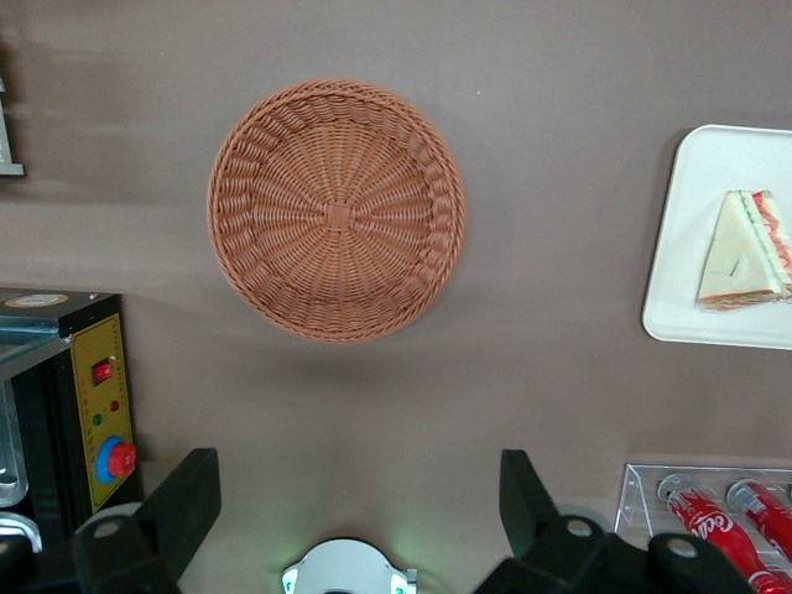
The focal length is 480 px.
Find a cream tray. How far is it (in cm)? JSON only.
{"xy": [705, 223], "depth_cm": 58.7}
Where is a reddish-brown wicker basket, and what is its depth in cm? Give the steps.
Location: (337, 210)
Edges: (336, 79), (336, 342)
Size in the image = 342 - 79 = 263 px
Real size ≈ 29.0 cm
Distance from the camera = focal length × real size / size in the image = 480 × 29.0 / 263 = 52.9 cm
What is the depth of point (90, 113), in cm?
56.3
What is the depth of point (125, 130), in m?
0.568
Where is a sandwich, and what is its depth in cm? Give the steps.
Location: (743, 254)
Edges: (744, 191), (744, 306)
Size in the image = 306 - 191 = 115 px
Real size ≈ 14.1 cm
Distance from the camera = focal length × real size / size in the image = 480 × 14.1 / 115 = 58.9 cm
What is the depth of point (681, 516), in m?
0.618
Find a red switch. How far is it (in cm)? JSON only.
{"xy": [103, 371], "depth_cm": 57.8}
